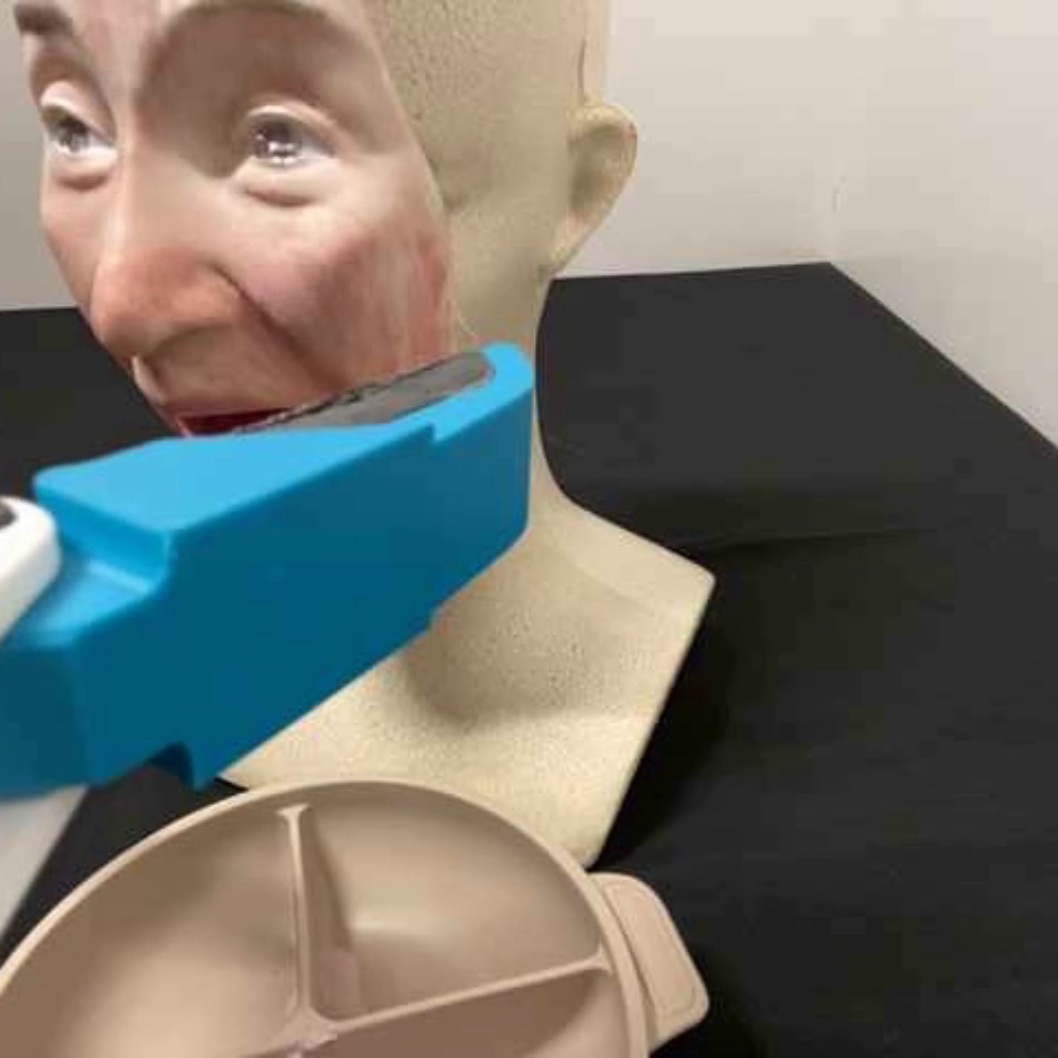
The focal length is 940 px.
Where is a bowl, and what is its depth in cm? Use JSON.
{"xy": [333, 948], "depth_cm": 30.2}
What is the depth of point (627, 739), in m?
0.339
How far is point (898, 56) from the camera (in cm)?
78.3
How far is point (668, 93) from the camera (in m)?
0.873
